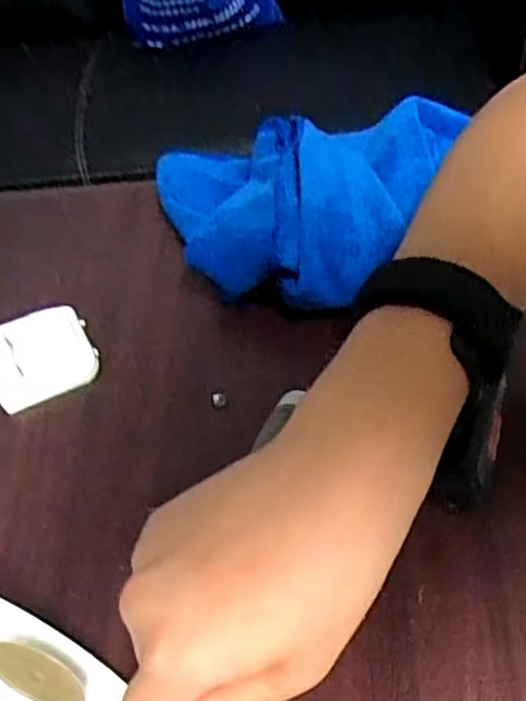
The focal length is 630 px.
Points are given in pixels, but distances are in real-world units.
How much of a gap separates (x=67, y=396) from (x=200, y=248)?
12.1cm

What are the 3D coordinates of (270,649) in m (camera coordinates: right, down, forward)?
(0.001, 0.088, 0.178)

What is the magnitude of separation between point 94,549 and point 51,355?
144 millimetres

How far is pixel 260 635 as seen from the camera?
0.583 ft

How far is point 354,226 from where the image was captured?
1.370 ft

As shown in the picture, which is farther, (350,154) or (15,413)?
(350,154)

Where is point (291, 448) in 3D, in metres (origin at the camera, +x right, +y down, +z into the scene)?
(0.009, 0.033, 0.209)

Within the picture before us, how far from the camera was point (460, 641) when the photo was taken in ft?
0.853

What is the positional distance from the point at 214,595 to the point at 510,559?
0.169m

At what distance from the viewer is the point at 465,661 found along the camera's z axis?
9.95 inches

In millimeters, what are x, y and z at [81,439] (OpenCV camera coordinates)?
(-102, 58, 406)

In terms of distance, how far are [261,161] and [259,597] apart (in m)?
0.380

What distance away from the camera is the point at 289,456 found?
20.6cm

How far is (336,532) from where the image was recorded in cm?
18.8

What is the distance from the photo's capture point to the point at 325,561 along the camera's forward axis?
185 mm

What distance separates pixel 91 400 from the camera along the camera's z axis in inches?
16.85

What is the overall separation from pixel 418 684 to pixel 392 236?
0.898 ft

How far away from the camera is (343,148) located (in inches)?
18.68

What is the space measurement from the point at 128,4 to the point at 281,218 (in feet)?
3.748
